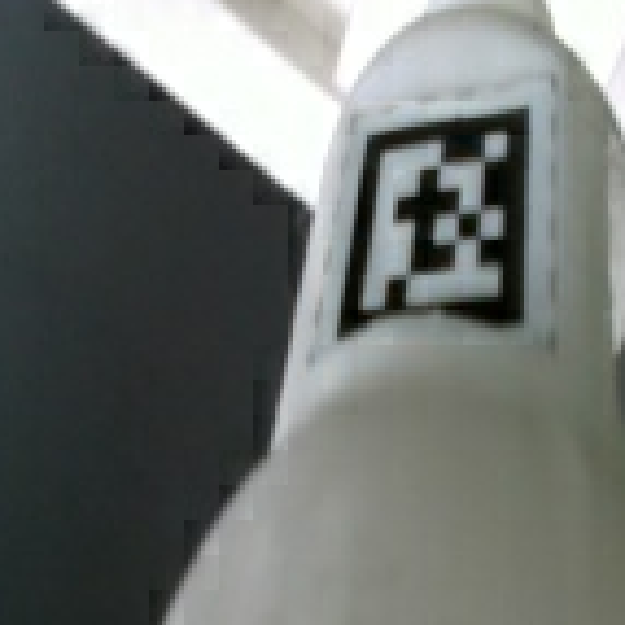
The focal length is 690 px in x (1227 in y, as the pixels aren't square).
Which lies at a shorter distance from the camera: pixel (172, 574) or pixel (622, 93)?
pixel (622, 93)
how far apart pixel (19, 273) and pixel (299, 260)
10.2 cm
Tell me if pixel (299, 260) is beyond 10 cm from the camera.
yes
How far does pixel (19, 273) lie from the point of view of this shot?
26.1 cm
